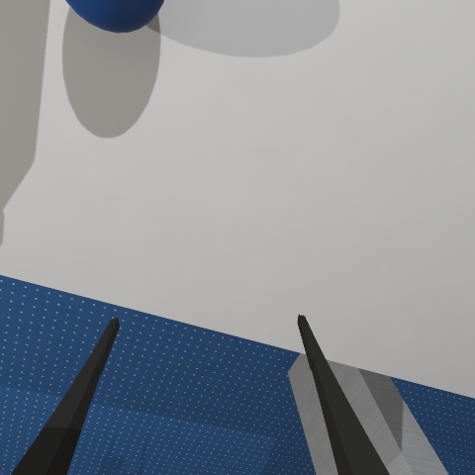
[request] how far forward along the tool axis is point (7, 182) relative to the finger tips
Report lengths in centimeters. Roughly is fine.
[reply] Roughly 15 centimeters.
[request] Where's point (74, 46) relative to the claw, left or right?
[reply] Left.
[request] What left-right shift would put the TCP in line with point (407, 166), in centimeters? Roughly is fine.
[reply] Right 18 centimeters.
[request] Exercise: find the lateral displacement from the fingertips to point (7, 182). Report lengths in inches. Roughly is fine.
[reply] Left 7 inches.
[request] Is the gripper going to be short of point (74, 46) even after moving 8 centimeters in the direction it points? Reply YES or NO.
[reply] YES.
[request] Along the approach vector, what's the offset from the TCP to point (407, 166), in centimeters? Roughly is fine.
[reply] Roughly 17 centimeters.
